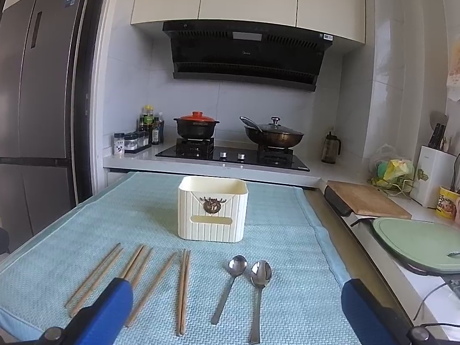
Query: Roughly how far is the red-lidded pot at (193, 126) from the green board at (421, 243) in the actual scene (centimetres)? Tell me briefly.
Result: Roughly 114.5 centimetres.
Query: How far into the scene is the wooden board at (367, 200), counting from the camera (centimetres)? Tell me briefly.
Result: It's about 76.2 centimetres away.
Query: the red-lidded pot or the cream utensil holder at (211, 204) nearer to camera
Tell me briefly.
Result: The closer one is the cream utensil holder.
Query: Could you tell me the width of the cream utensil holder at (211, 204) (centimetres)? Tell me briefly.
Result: I'd estimate 15.8 centimetres.
